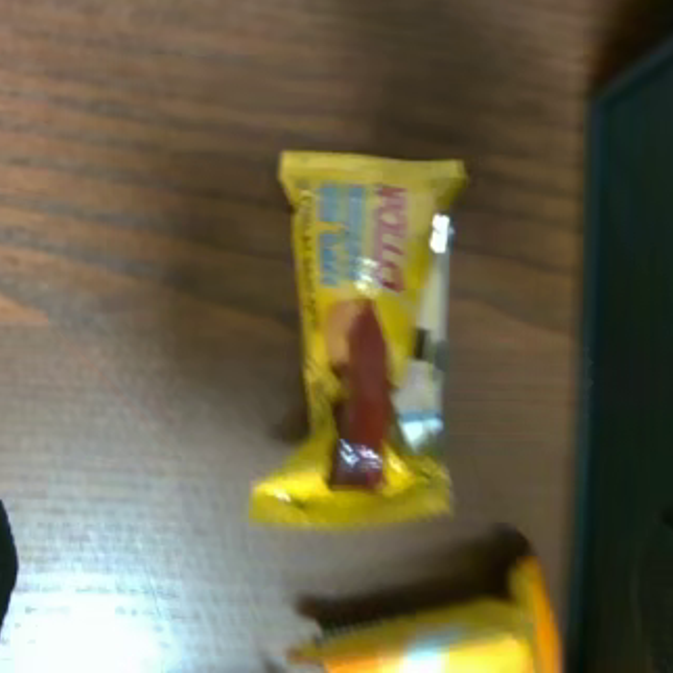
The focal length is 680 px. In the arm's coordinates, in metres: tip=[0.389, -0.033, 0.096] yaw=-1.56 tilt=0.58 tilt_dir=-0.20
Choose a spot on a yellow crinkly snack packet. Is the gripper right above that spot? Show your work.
Yellow crinkly snack packet: pixel (490, 634)
Going straight down, the gripper lands at: (269, 451)
Error right in the image ~ 0.058 m
Error up in the image ~ -0.046 m
Image right, in the arm's axes = (cos(yaw), sin(yaw)) = (cos(-1.56), sin(-1.56)) = (0.011, -1.000)
Image up, in the arm's axes = (-sin(yaw), cos(yaw)) = (1.000, 0.011)
Move = error right * image right + error up * image up = 0.058 * (0.011, -1.000) + (-0.046) * (1.000, 0.011) = (-0.045, -0.059) m
Goal = tip + move = (0.389, -0.033) + (-0.045, -0.059) = (0.344, -0.092) m
Distance to move = sqrt((-0.045)**2 + (-0.059)**2) = 0.074 m
Lined up (within 0.02 m)? 0.074 >= 0.02, so no
